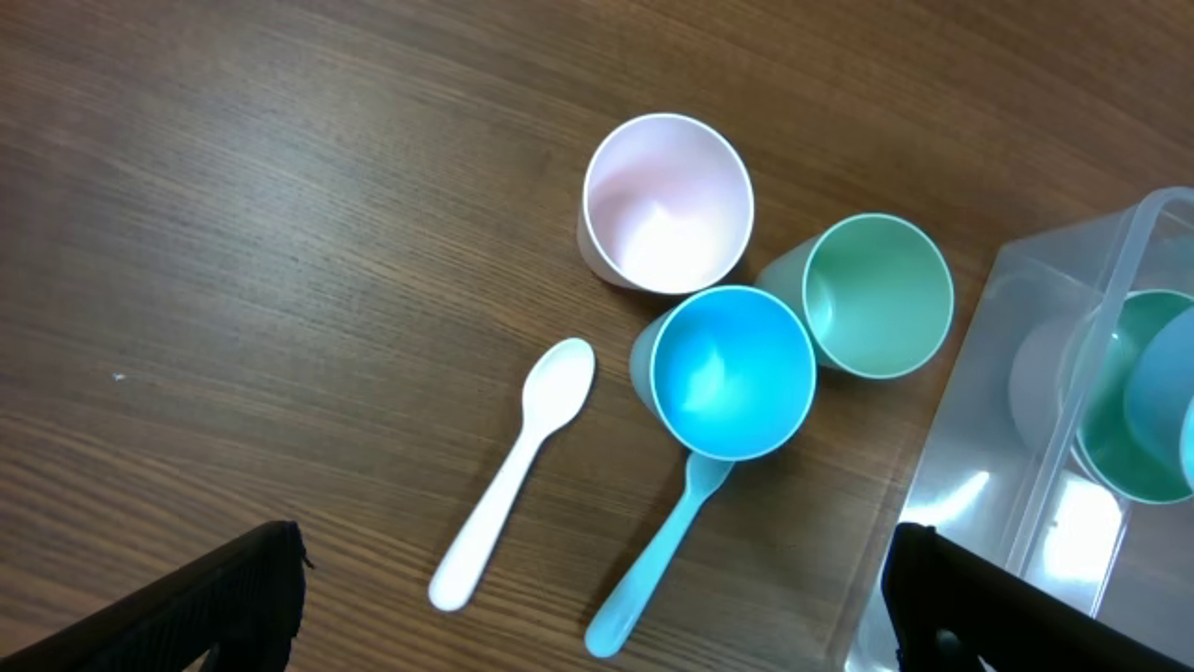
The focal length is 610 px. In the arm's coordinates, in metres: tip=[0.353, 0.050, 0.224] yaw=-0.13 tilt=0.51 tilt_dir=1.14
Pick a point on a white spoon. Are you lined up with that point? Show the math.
White spoon: pixel (556, 385)
Where the gripper would land: (524, 413)
Gap right in the picture ≈ 0.017 m
Gap up in the picture ≈ 0.015 m
Picture right, in the arm's axes = (cos(yaw), sin(yaw)) = (cos(-0.13), sin(-0.13)) = (0.992, -0.130)
Picture up, in the arm's axes = (-sin(yaw), cos(yaw)) = (0.130, 0.992)
Move = gap right × picture right + gap up × picture up = 0.017 × (0.992, -0.130) + 0.015 × (0.130, 0.992) = (0.019, 0.013) m
Target = tip + move = (0.353, 0.050) + (0.019, 0.013) = (0.372, 0.063) m
Distance to move = √(0.019² + 0.013²) = 0.023 m
Lined up (within 0.02 m)? 0.023 ≥ 0.02, so no
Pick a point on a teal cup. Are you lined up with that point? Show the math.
Teal cup: pixel (864, 282)
Where the gripper would land: (524, 413)
Gap right in the picture ≈ 0.185 m
Gap up in the picture ≈ 0.074 m
Picture right, in the arm's axes = (cos(yaw), sin(yaw)) = (cos(-0.13), sin(-0.13)) = (0.992, -0.130)
Picture up, in the arm's axes = (-sin(yaw), cos(yaw)) = (0.130, 0.992)
Move = gap right × picture right + gap up × picture up = 0.185 × (0.992, -0.130) + 0.074 × (0.130, 0.992) = (0.193, 0.049) m
Target = tip + move = (0.353, 0.050) + (0.193, 0.049) = (0.546, 0.099) m
Distance to move = √(0.193² + 0.049²) = 0.199 m
Lined up (within 0.02 m)? 0.199 ≥ 0.02, so no
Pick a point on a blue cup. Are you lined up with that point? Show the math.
Blue cup: pixel (722, 363)
Where the gripper would land: (524, 413)
Gap right in the picture ≈ 0.109 m
Gap up in the picture ≈ 0.028 m
Picture right, in the arm's axes = (cos(yaw), sin(yaw)) = (cos(-0.13), sin(-0.13)) = (0.992, -0.130)
Picture up, in the arm's axes = (-sin(yaw), cos(yaw)) = (0.130, 0.992)
Move = gap right × picture right + gap up × picture up = 0.109 × (0.992, -0.130) + 0.028 × (0.130, 0.992) = (0.112, 0.014) m
Target = tip + move = (0.353, 0.050) + (0.112, 0.014) = (0.465, 0.064) m
Distance to move = √(0.112² + 0.014²) = 0.113 m
Lined up (within 0.02 m)? 0.113 ≥ 0.02, so no
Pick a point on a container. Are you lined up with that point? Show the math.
Container: pixel (1004, 491)
Where the gripper would land: (524, 413)
Gap right in the picture ≈ 0.232 m
Gap up in the picture ≈ -0.033 m
Picture right, in the arm's axes = (cos(yaw), sin(yaw)) = (cos(-0.13), sin(-0.13)) = (0.992, -0.130)
Picture up, in the arm's axes = (-sin(yaw), cos(yaw)) = (0.130, 0.992)
Move = gap right × picture right + gap up × picture up = 0.232 × (0.992, -0.130) + (-0.033) × (0.130, 0.992) = (0.226, -0.063) m
Target = tip + move = (0.353, 0.050) + (0.226, -0.063) = (0.579, -0.013) m
Distance to move = √(0.226² + (-0.063)²) = 0.235 m
Lined up (within 0.02 m)? 0.235 ≥ 0.02, so no
